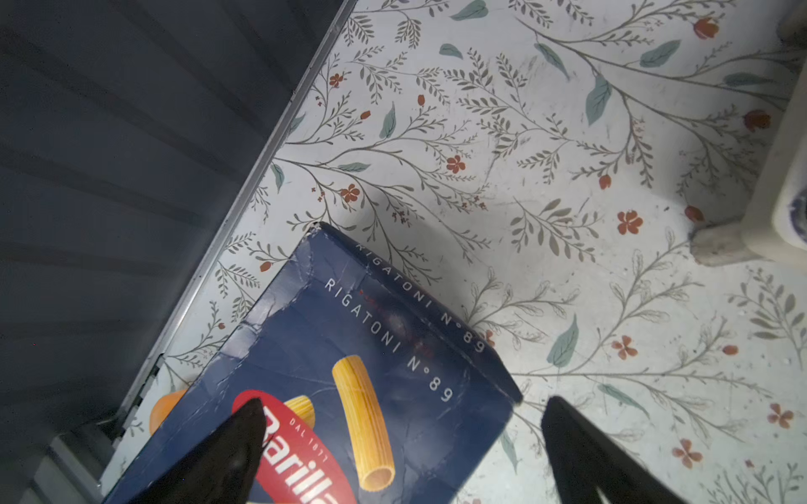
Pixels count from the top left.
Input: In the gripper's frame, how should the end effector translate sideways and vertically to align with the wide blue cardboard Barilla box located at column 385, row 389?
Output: 9 mm left / 36 mm down
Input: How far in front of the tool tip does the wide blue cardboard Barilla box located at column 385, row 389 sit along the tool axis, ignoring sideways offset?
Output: 37 mm
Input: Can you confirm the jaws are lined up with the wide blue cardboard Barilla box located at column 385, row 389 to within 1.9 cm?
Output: no
